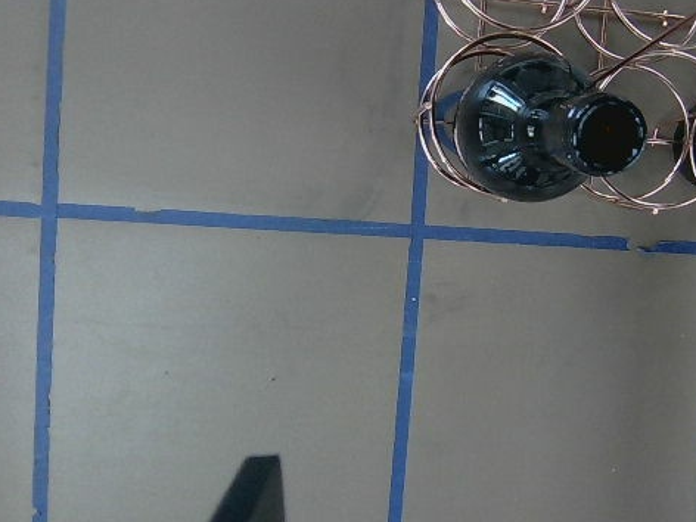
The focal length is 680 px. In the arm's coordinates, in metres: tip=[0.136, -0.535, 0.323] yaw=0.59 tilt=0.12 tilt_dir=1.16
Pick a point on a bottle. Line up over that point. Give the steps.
Bottle: pixel (538, 130)
Where the gripper would land: (408, 286)
Offset right in the picture: about 0.045 m
Offset up in the picture: about 0.090 m
Picture right, in the arm's axes = (cos(yaw), sin(yaw)) = (cos(0.59), sin(0.59)) = (0.831, 0.556)
Picture up, in the arm's axes = (-sin(yaw), cos(yaw)) = (-0.556, 0.831)
Move = offset right * picture right + offset up * picture up = 0.045 * (0.831, 0.556) + 0.090 * (-0.556, 0.831) = (-0.013, 0.100) m
Target = tip + move = (0.136, -0.535) + (-0.013, 0.100) = (0.123, -0.435) m
Length of the move = sqrt((-0.013)^2 + 0.100^2) = 0.101 m
Already lined up (within 0.02 m)? 0.101 >= 0.02, so no
